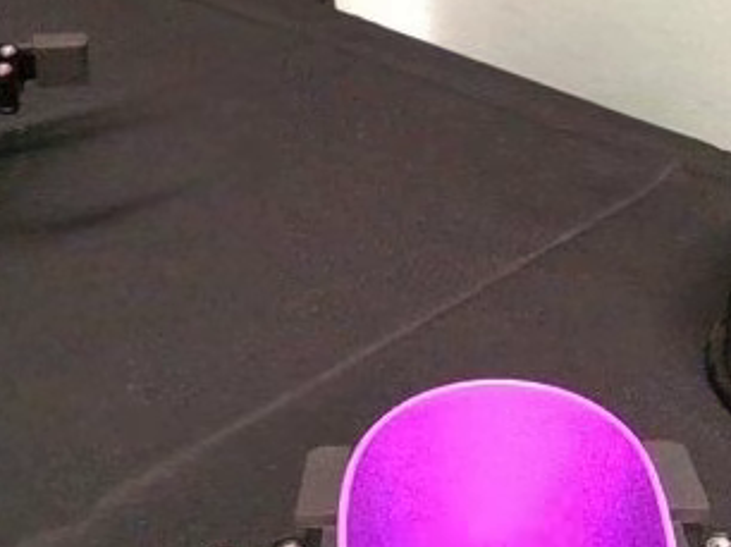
[INFO] nearest pick (the spot at pixel 435,252, the spot at pixel 553,345): The spot at pixel 553,345.
[INFO] nearest to cam (the spot at pixel 717,445|the spot at pixel 662,536): The spot at pixel 662,536.
[INFO] the spot at pixel 631,380 vs the spot at pixel 75,211 nearer camera: The spot at pixel 631,380.
[INFO] the spot at pixel 173,161 z-depth: 0.472 metres.
[INFO] direct distance the spot at pixel 75,211–the spot at pixel 553,345: 0.227 metres.
